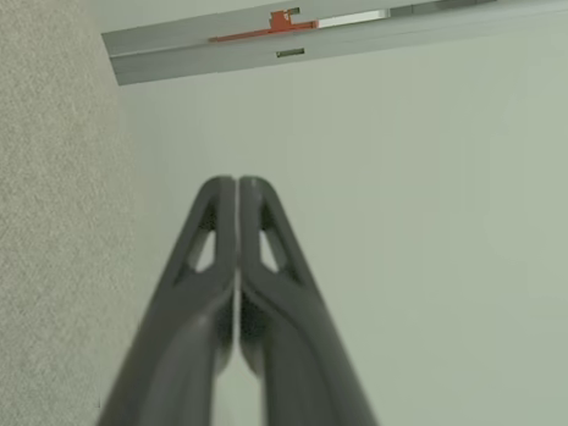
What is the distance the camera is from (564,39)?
72.3 centimetres

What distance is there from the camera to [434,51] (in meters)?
0.733

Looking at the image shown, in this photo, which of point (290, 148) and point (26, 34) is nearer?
point (26, 34)

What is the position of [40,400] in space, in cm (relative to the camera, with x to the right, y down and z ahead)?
(-11.1, 8.7, 26.9)

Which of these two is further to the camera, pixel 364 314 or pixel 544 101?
pixel 364 314

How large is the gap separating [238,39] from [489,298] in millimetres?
567

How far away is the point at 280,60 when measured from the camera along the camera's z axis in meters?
0.736

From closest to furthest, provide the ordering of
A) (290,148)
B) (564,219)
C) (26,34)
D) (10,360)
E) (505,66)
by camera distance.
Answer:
(10,360)
(26,34)
(505,66)
(290,148)
(564,219)

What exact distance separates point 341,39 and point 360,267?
0.366 m

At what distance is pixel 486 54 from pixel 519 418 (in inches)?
28.20

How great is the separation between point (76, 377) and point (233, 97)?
0.519 m

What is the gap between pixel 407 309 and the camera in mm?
985

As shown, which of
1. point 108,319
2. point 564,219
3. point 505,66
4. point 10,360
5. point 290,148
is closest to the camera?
point 10,360

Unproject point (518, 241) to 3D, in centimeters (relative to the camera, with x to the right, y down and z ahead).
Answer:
(33.8, 3.8, 90.5)

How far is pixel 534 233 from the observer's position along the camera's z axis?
89.7 centimetres

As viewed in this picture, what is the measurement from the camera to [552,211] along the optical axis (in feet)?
2.866

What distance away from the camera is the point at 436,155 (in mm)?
819

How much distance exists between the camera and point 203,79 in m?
0.749

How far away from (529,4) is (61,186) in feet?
1.984

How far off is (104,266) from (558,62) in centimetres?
62.6

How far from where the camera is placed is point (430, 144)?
2.650 feet

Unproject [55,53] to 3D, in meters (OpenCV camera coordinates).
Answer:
(-0.127, -0.090, 0.315)

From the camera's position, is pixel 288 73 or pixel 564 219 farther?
pixel 564 219
